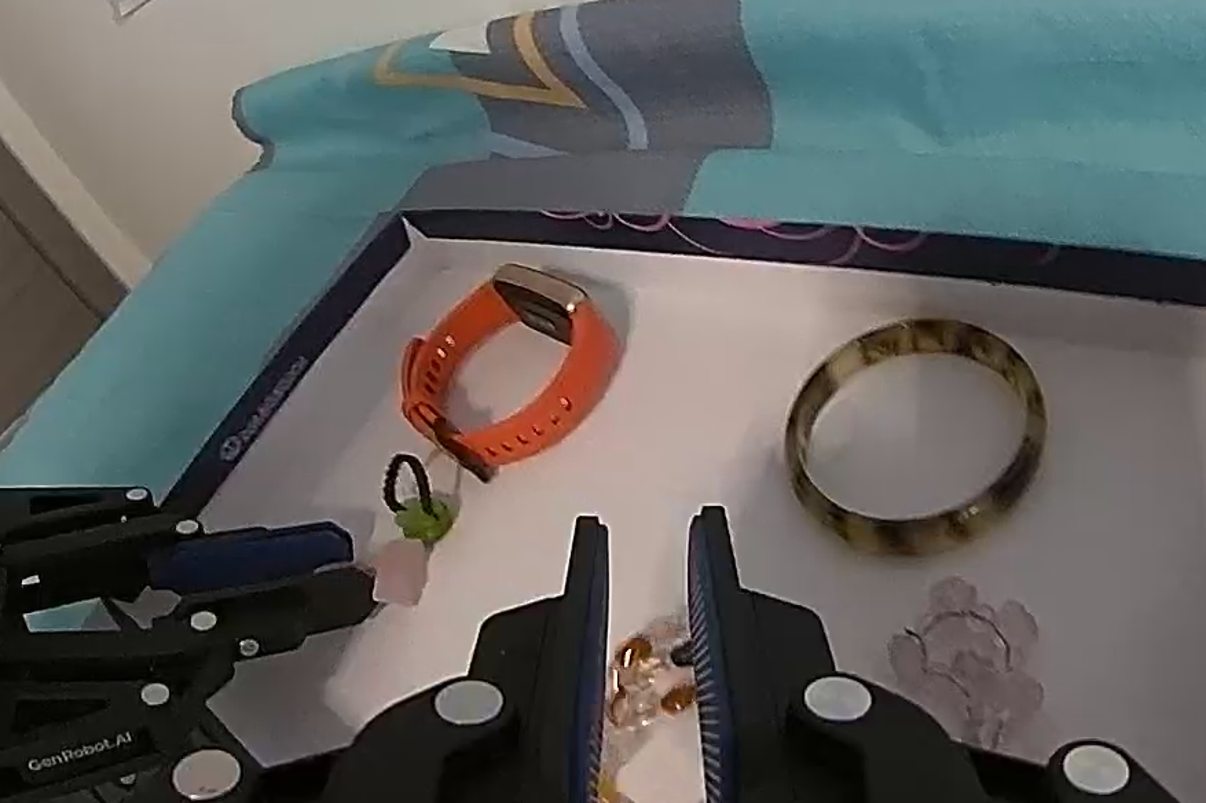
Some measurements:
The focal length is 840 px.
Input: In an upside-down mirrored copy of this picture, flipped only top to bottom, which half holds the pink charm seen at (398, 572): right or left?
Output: left
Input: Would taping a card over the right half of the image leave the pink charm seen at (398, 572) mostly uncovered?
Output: yes
